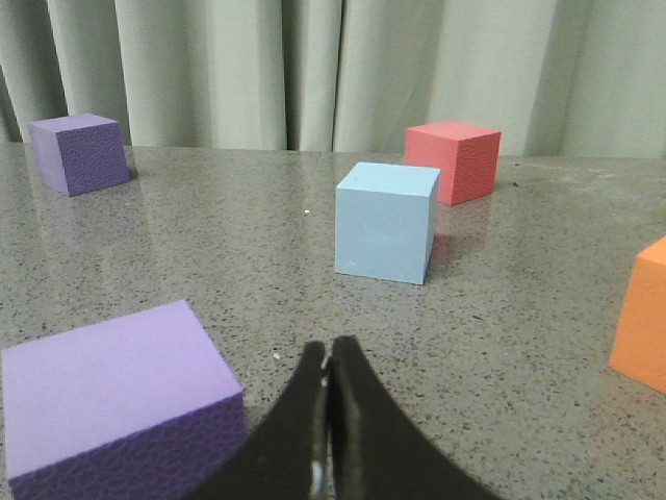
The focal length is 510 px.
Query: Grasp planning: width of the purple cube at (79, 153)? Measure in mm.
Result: 80
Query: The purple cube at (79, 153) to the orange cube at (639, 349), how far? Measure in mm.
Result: 456
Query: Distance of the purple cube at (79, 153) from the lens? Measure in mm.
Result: 470
